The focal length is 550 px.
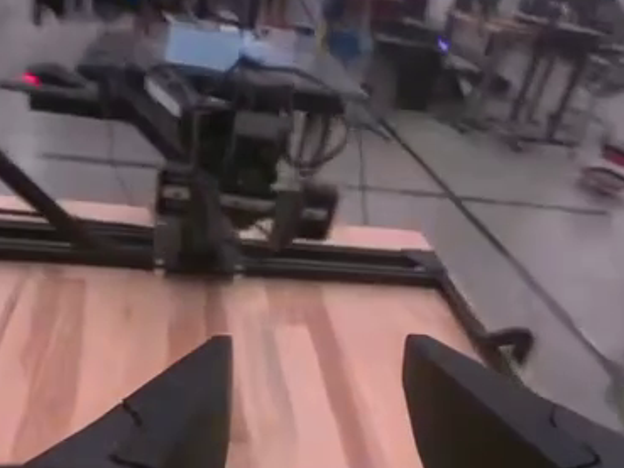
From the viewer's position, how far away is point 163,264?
28.93 inches

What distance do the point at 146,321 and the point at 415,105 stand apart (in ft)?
16.31

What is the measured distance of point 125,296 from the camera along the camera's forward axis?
2.215 feet

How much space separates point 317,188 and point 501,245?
3114mm

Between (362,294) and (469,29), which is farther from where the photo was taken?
(469,29)

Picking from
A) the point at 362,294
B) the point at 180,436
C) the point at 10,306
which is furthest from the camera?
the point at 362,294

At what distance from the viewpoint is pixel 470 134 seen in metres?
5.25

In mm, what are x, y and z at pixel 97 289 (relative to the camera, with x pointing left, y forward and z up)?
(272, 677, -71)

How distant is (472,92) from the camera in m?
5.54

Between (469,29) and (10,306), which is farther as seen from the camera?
(469,29)

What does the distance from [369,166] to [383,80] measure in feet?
4.41

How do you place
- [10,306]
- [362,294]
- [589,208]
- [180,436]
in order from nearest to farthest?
[180,436], [10,306], [362,294], [589,208]

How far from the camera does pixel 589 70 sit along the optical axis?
509.0cm

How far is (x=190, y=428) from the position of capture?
0.226 feet

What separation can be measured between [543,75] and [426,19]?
4.020 ft

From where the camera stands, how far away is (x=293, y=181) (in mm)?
577

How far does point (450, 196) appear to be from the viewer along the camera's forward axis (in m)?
4.00

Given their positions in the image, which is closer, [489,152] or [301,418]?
[301,418]

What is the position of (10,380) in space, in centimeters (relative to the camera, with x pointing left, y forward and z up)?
(29.9, 51.8, -14.6)

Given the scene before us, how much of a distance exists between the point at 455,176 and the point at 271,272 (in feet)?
12.06

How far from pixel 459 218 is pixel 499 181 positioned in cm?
84.2

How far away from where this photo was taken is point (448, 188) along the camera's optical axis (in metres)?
4.04

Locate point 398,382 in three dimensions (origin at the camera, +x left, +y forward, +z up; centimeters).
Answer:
(-10.0, 64.8, -17.5)
